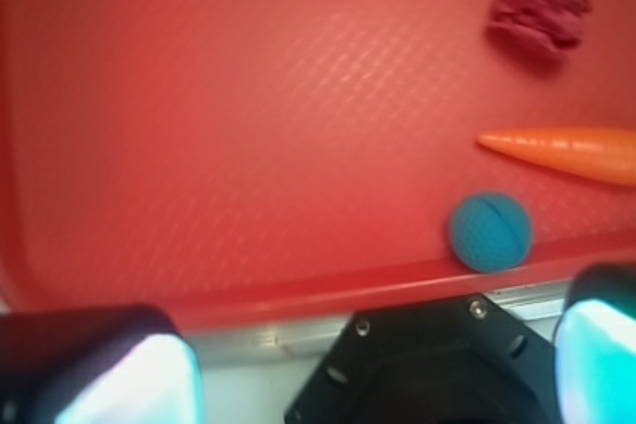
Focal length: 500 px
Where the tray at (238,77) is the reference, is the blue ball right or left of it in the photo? right
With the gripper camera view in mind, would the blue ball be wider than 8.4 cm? no
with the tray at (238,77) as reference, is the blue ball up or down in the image down
